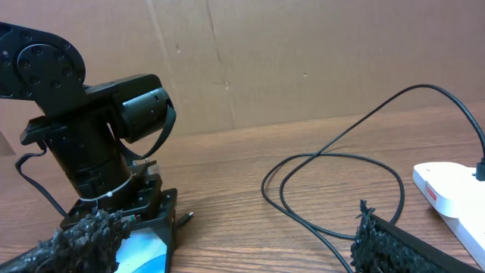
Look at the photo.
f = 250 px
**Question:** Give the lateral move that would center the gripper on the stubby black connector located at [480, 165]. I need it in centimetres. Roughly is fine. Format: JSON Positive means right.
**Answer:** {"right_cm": 26}

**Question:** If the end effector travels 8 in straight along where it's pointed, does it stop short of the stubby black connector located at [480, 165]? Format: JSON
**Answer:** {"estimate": false}

